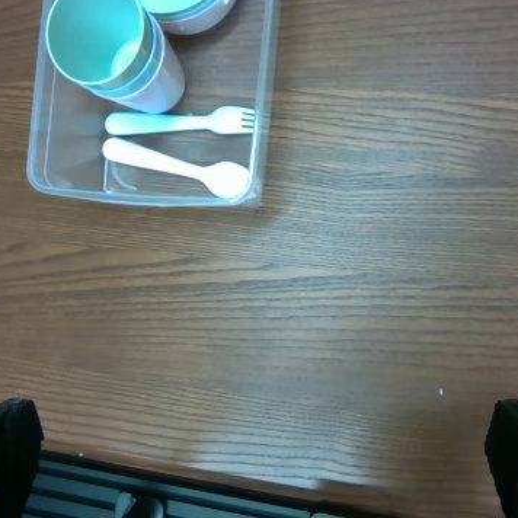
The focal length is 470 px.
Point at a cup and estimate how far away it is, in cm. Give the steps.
Pixel: (109, 51)
Edge pixels: (48, 53), (173, 53)
Size in pixels = 173 − 48 = 125 px
True size ≈ 9.4 cm
Depth = focal length × true size / size in pixels = 470 × 9.4 / 125 = 35.3 cm
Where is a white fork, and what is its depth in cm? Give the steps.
Pixel: (229, 120)
Edge pixels: (106, 121), (255, 119)
Size in pixels = √((255 − 106)² + (121 − 119)²) = 149 px
True size ≈ 14.5 cm
Depth = focal length × true size / size in pixels = 470 × 14.5 / 149 = 45.7 cm
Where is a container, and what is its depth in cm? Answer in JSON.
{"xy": [226, 57], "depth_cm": 44.6}
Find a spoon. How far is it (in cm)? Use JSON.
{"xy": [223, 176], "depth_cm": 42.7}
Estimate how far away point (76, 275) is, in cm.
46.7
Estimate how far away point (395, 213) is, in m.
0.412
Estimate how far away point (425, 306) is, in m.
0.403
